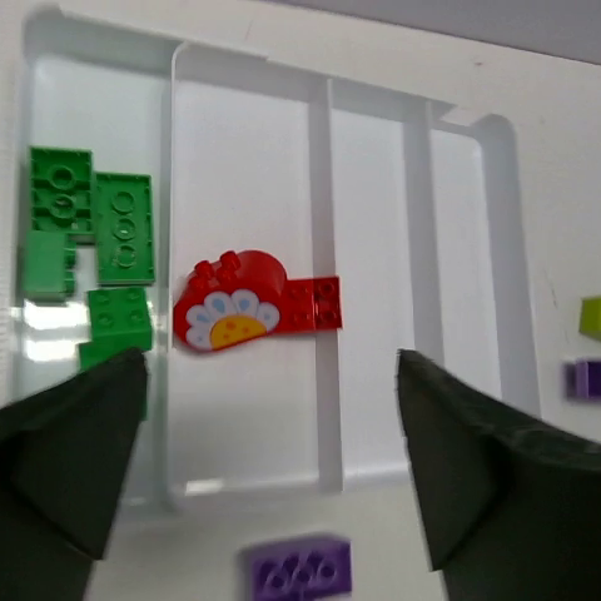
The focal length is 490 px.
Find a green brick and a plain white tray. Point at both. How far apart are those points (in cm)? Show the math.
Green brick: at (61, 172), depth ≈ 26.6 cm
Plain white tray: at (385, 188), depth ≈ 36.5 cm
Difference across the image ≈ 19.6 cm
Depth difference = 36.5 - 26.6 = 9.9 cm
Total distance = √(difference across the image² + depth difference²) = √(19.6² + 9.9²) = 22.0 cm
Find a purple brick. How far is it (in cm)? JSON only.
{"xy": [306, 569], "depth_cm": 28.8}
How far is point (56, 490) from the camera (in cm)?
9.2
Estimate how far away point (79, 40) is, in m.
0.278
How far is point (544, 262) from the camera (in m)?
0.421
